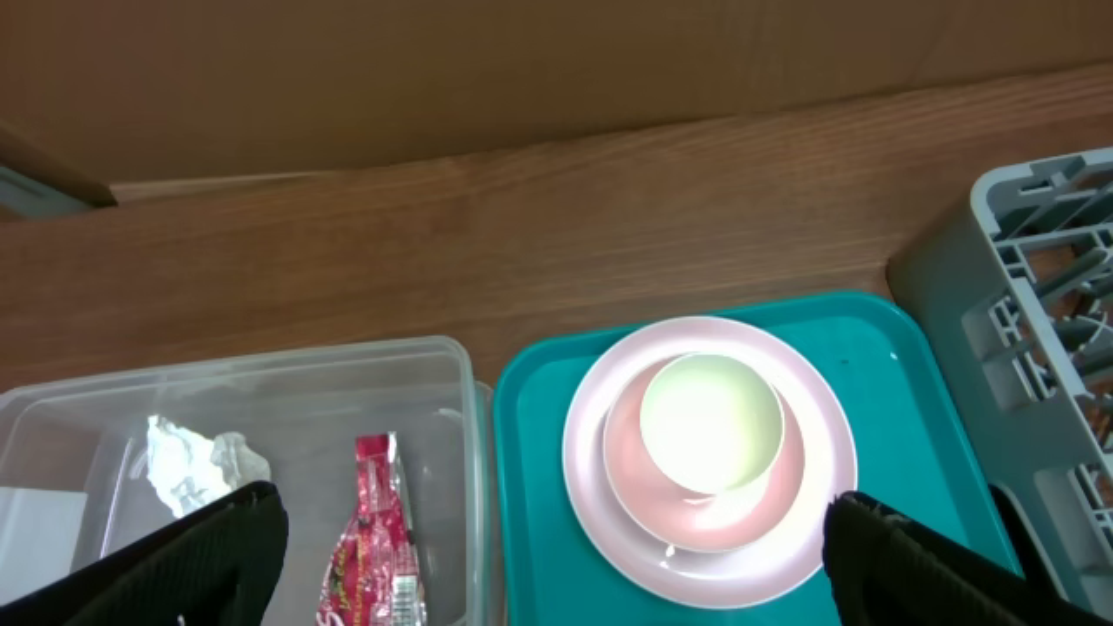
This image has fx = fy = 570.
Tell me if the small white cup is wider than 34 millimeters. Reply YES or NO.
YES
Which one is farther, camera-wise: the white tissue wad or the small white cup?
white tissue wad
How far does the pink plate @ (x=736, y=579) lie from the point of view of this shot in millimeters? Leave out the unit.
341
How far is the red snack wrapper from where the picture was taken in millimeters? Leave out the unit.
357
